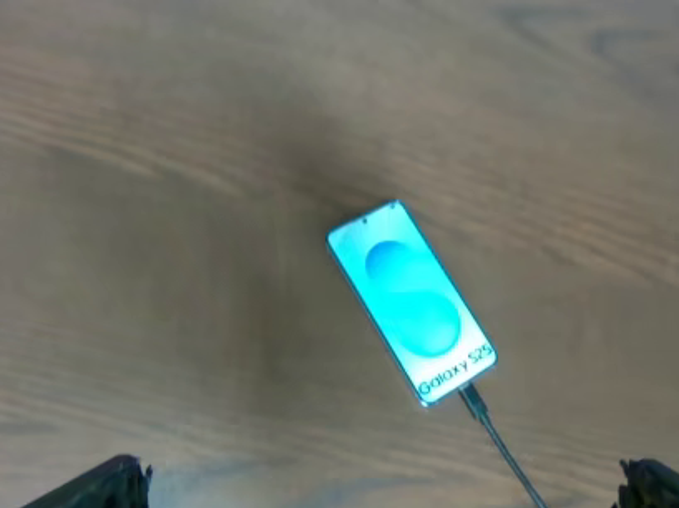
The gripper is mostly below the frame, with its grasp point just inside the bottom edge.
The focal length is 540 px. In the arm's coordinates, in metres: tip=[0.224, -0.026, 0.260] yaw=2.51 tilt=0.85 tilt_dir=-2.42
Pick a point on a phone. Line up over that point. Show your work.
Phone: pixel (424, 321)
Going straight down, the gripper lands at: (277, 499)
Gap right in the picture ≈ 0.095 m
Gap up in the picture ≈ 0.123 m
Picture right, in the arm's axes = (cos(yaw), sin(yaw)) = (cos(2.51), sin(2.51)) = (-0.807, 0.590)
Picture up, in the arm's axes = (-sin(yaw), cos(yaw)) = (-0.590, -0.807)
Move = gap right × picture right + gap up × picture up = 0.095 × (-0.807, 0.590) + 0.123 × (-0.590, -0.807) = (-0.149, -0.043) m
Target = tip + move = (0.224, -0.026) + (-0.149, -0.043) = (0.075, -0.069) m
Distance to move = √((-0.149)² + (-0.043)²) = 0.155 m
Lined up already (within 0.02 m)? 0.155 ≥ 0.02, so no
